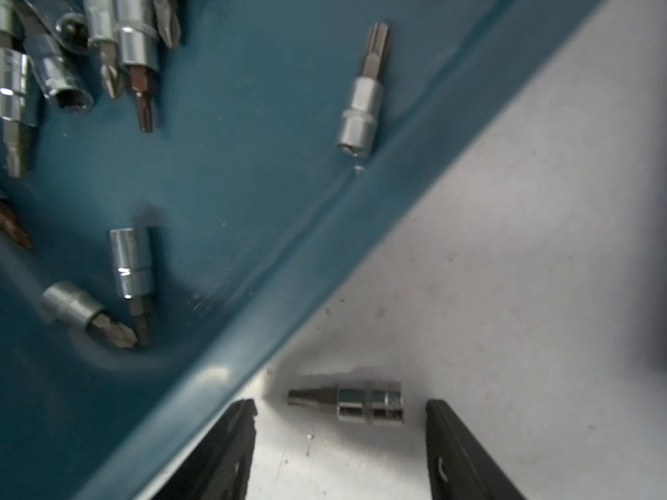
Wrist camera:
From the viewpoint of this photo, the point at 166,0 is 9.3 centimeters away.
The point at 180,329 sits 10.3 centimeters from the camera.
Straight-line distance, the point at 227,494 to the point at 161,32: 12.8 centimeters.
